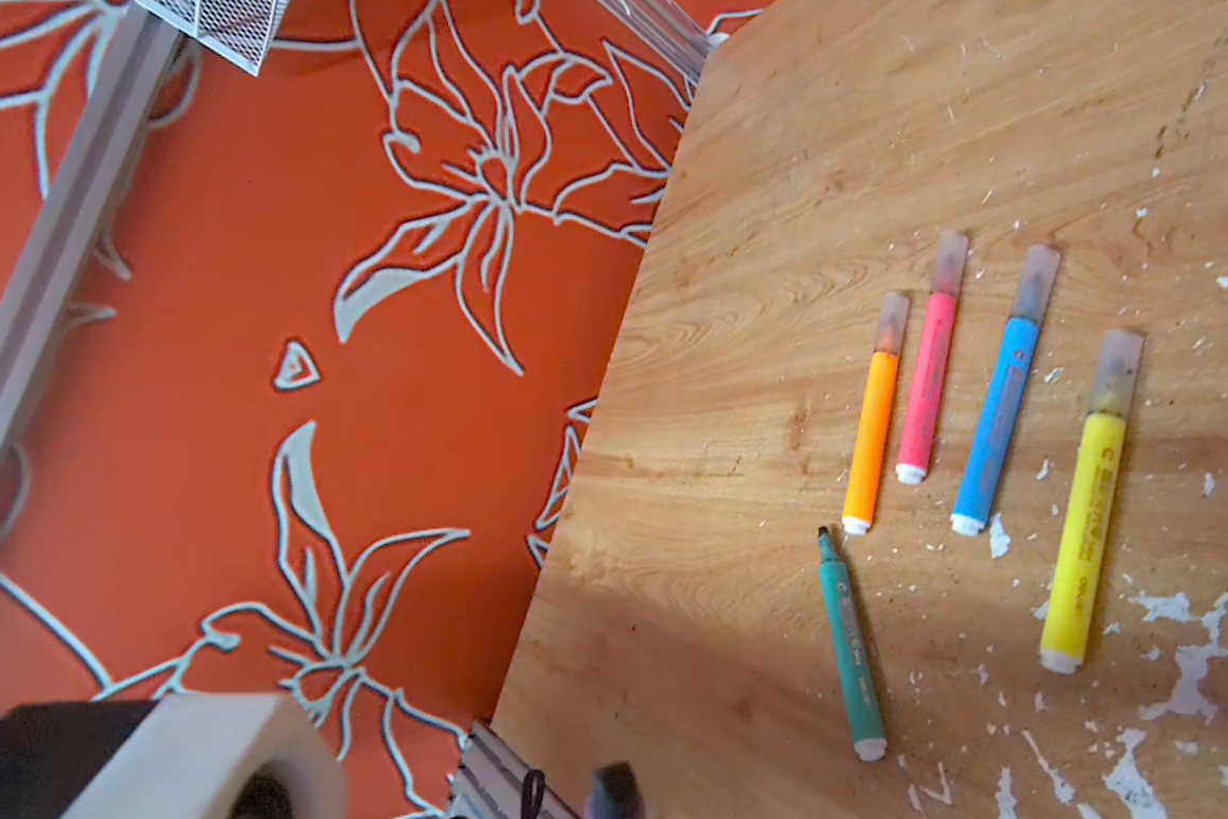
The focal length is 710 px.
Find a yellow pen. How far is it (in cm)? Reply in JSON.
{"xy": [1089, 514], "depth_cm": 28.0}
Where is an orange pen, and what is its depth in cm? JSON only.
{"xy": [864, 484], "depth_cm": 38.3}
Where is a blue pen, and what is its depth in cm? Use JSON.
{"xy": [1039, 268], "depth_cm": 34.0}
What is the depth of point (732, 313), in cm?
57.1
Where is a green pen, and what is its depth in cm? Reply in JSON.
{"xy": [850, 650], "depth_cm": 35.4}
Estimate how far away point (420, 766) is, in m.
0.69
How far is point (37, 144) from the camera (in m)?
0.52
